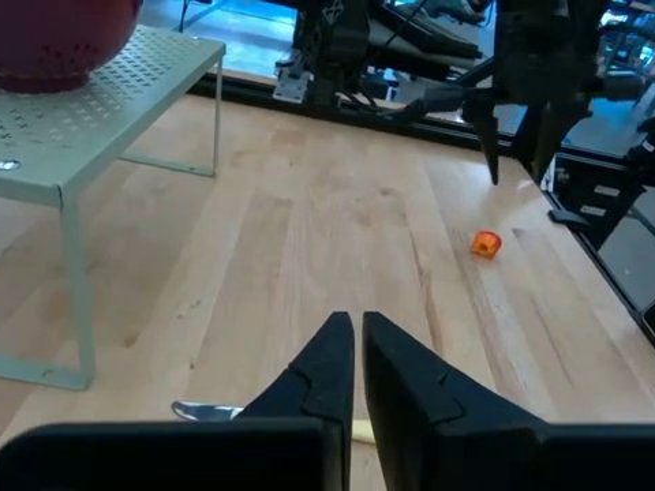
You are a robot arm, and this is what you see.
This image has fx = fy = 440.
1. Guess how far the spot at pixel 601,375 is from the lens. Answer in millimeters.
386 millimetres
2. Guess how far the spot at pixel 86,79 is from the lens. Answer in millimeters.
299 millimetres
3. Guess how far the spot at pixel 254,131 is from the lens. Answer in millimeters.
659 millimetres
